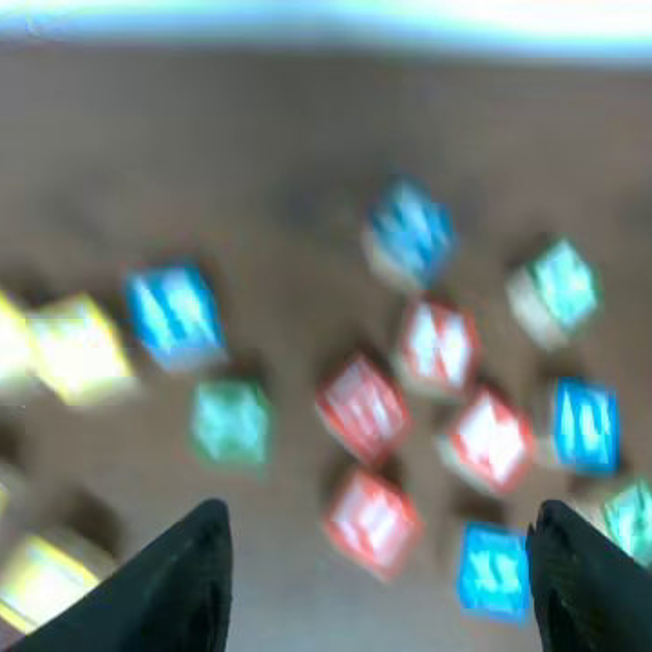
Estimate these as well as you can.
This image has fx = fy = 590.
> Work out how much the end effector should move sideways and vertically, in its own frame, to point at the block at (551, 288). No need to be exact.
8 cm right, 4 cm down
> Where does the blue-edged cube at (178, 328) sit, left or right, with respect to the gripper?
left
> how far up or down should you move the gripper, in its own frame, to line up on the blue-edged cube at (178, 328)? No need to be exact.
4 cm down
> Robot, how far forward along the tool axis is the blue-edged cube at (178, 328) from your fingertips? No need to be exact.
15 cm
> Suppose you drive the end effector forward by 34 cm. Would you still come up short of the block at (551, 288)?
no
